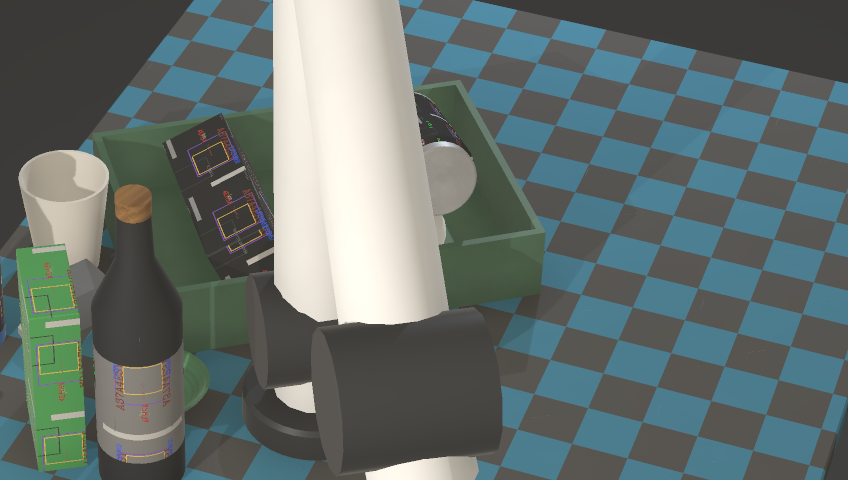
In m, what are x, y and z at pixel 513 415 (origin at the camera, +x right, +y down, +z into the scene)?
(0.081, 0.160, 2.360)

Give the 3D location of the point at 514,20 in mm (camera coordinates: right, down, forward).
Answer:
(100, -243, 2872)

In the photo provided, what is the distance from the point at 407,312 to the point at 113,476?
0.569 m

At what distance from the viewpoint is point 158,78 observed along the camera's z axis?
2755 mm

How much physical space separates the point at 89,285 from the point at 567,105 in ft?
1.969

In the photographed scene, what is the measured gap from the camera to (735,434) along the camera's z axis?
2.352 meters

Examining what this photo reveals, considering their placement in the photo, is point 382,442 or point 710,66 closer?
point 382,442

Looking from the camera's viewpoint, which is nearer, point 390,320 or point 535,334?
point 390,320

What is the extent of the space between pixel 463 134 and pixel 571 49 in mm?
249

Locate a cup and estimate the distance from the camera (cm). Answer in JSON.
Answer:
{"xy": [66, 201], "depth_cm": 250.2}

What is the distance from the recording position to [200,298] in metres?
2.372

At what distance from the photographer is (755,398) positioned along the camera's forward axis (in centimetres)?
239.2

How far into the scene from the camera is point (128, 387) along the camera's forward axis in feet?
7.144

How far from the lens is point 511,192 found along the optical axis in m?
2.512

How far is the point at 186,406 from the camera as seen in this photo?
2319 mm

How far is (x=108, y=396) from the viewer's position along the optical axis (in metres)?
2.194

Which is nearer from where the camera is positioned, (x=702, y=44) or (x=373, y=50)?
(x=373, y=50)

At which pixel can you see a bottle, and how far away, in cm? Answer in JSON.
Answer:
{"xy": [138, 354], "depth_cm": 215.5}

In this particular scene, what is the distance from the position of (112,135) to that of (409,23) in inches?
17.61
